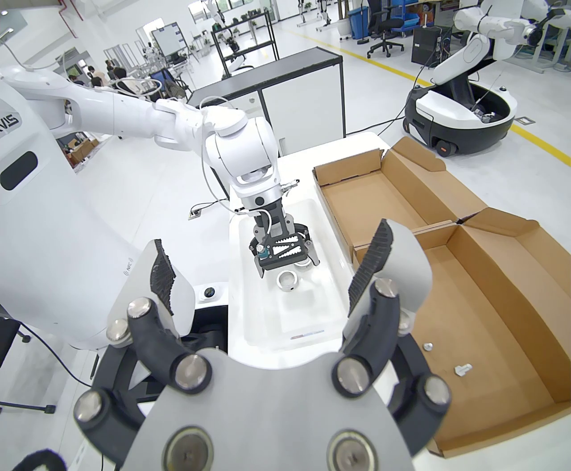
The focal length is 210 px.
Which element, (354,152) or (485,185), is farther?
(485,185)

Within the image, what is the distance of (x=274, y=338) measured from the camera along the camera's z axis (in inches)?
16.68

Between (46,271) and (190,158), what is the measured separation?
2.70 meters

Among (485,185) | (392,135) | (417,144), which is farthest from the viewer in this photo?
(392,135)

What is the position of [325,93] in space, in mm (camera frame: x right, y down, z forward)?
(222, -600, 953)

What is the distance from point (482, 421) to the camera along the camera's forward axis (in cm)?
26.1

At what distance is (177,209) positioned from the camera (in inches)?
80.98

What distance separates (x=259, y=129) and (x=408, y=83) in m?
3.25

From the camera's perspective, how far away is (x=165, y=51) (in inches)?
159.93

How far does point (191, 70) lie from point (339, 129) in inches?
189.33

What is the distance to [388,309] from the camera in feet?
0.24

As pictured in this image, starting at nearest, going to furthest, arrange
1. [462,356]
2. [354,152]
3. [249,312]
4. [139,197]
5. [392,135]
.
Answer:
1. [462,356]
2. [249,312]
3. [354,152]
4. [392,135]
5. [139,197]

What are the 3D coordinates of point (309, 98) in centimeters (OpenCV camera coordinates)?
(14.7, -58.1, 95.8)

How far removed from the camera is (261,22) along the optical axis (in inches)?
168.04

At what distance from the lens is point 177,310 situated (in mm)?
494

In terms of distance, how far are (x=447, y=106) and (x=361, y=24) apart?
11.822 feet

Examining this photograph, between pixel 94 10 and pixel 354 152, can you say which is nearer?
pixel 354 152

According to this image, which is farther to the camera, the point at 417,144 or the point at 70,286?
the point at 417,144

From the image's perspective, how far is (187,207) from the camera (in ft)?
6.68

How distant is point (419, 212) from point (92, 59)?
7.27m

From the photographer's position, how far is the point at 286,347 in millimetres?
406

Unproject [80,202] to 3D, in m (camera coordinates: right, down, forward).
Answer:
(-0.343, -0.043, 0.366)

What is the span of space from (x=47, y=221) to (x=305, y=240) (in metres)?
0.41
